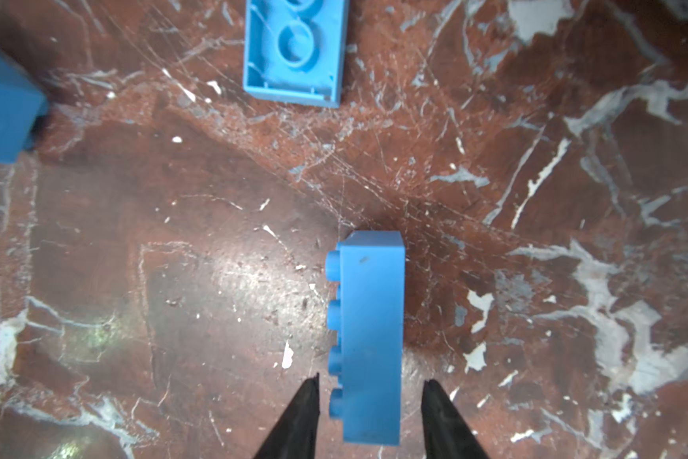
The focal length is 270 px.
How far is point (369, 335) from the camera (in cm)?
8.3
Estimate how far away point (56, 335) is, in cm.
12.8
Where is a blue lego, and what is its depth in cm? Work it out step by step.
Position in the image: (367, 261)
Edge pixels: (338, 337), (402, 338)
Size in pixels = sqrt((402 - 338)^2 + (338 - 337)^2) = 64 px
True size ≈ 2.0 cm
Distance = focal length * true size / size in pixels = 270 * 2.0 / 64 = 8.4 cm
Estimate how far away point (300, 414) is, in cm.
7.4
